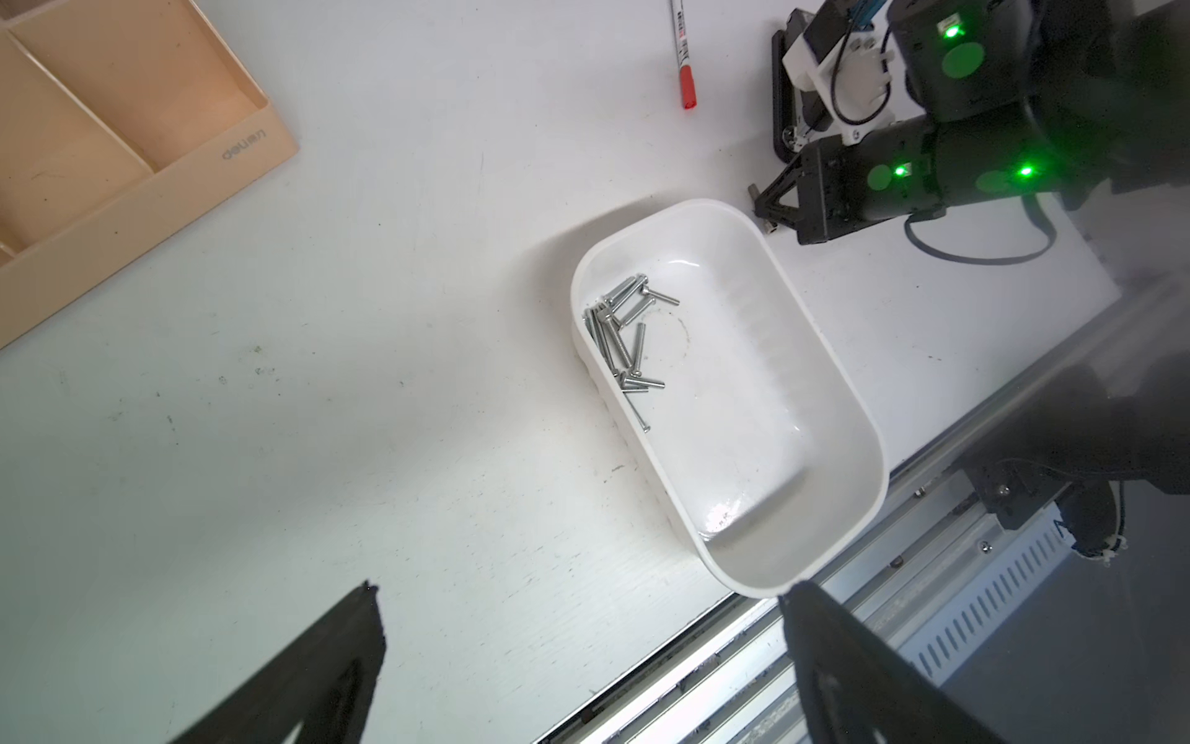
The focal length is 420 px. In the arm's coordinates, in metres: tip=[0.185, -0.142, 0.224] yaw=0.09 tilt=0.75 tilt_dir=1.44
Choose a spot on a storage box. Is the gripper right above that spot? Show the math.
Storage box: at (758, 453)
Going straight down, the gripper lands at: (529, 521)
Error right in the image ≈ 0.185 m
Error up in the image ≈ 0.048 m
Image right, in the arm's axes = (cos(yaw), sin(yaw)) = (cos(0.09), sin(0.09)) = (0.996, 0.090)
Image up, in the arm's axes = (-sin(yaw), cos(yaw)) = (-0.090, 0.996)
Move = error right × image right + error up × image up = 0.185 × (0.996, 0.090) + 0.048 × (-0.090, 0.996) = (0.180, 0.064) m
Goal = tip + move = (0.185, -0.142) + (0.180, 0.064) = (0.365, -0.078) m
Distance to move = √(0.180² + 0.064²) = 0.191 m
Lined up (within 0.02 m)? 0.191 ≥ 0.02, so no
